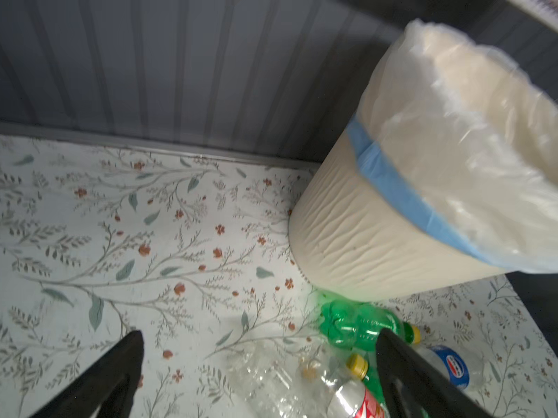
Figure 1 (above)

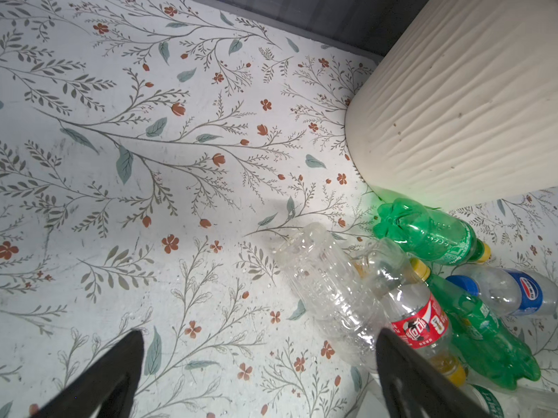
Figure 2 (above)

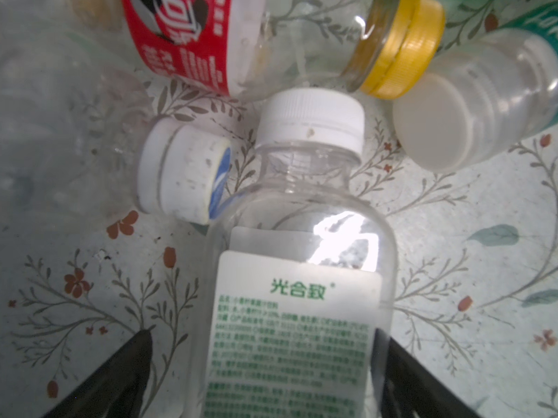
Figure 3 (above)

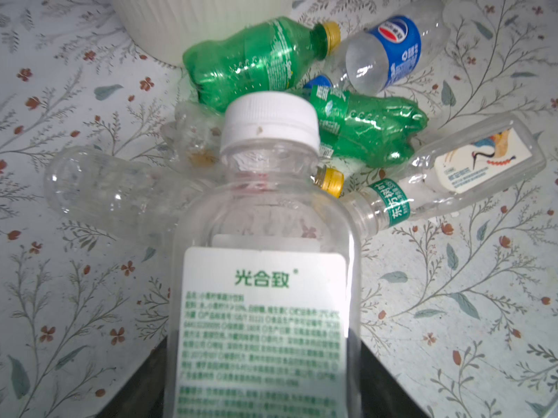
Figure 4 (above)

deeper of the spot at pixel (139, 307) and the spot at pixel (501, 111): The spot at pixel (501, 111)
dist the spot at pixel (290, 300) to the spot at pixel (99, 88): 0.316 m
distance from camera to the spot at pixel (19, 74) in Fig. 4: 0.246 m
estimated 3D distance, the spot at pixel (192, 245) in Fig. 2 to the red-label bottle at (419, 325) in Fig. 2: 0.239 m
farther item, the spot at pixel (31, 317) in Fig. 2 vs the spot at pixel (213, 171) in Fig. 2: The spot at pixel (213, 171) in Fig. 2
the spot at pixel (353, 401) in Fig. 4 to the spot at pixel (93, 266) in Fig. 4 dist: 0.239 m
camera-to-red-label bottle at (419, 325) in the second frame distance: 0.245 m
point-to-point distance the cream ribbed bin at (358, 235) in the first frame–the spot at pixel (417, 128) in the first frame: 0.128 m
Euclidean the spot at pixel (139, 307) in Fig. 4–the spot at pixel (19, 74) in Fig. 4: 0.290 m
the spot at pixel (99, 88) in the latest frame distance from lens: 0.252 m
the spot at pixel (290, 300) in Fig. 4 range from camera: 0.075 m
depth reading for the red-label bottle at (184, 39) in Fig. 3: 0.067 m
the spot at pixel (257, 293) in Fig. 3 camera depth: 0.074 m
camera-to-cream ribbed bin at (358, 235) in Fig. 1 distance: 0.285 m
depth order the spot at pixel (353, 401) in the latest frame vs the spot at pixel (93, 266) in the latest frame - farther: The spot at pixel (93, 266) in the latest frame
